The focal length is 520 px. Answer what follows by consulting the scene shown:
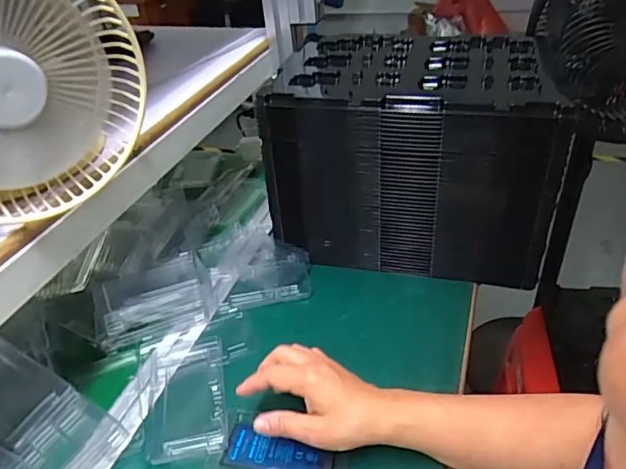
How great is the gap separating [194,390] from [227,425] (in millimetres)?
63

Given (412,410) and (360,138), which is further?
(360,138)

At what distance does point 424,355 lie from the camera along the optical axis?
56.0 centimetres

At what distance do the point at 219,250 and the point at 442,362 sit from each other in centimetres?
33.3

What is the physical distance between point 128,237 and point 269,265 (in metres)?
0.191

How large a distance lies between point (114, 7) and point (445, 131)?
1.089ft

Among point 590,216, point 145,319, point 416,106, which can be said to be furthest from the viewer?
point 590,216

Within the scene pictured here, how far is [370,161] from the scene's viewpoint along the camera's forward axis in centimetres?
58.5

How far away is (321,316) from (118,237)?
0.296m

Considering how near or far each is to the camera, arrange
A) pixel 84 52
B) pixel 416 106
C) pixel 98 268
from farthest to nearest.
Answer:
pixel 98 268, pixel 416 106, pixel 84 52

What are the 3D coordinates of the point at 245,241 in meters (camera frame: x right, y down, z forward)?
(-0.095, 0.010, 0.734)

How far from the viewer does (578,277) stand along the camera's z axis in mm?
1830

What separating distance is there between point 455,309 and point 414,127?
0.220 metres

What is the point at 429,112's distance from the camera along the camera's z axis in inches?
21.01

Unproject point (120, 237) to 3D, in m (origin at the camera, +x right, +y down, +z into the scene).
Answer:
(-0.257, 0.004, 0.693)

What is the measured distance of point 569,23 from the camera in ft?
2.336

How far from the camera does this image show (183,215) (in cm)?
74.2

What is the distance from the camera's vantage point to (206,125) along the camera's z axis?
65.2 centimetres

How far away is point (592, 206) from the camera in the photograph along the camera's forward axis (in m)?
1.744

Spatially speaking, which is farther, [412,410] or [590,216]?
[590,216]

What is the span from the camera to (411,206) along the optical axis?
0.613 m

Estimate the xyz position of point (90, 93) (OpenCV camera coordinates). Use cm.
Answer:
(-19.2, -12.1, 44.6)

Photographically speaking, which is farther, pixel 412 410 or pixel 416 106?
pixel 416 106
